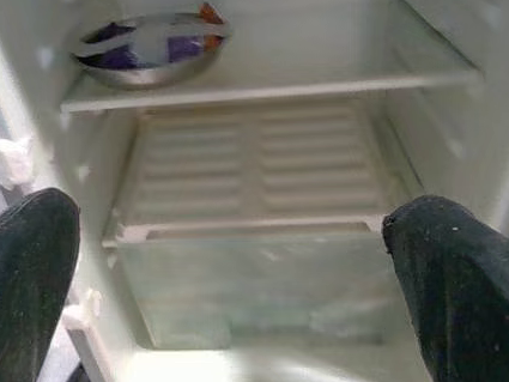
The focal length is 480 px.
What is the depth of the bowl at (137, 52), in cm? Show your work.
Actual size ≈ 14.8 cm
Endpoints: (80, 64), (229, 35)
Size in pixels = √((229 - 80)² + (64 - 35)²) = 152 px
Depth = focal length × actual size / size in pixels = 480 × 14.8 / 152 = 46.7 cm
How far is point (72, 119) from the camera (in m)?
0.484
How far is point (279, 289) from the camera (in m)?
0.601
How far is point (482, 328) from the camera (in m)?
0.069
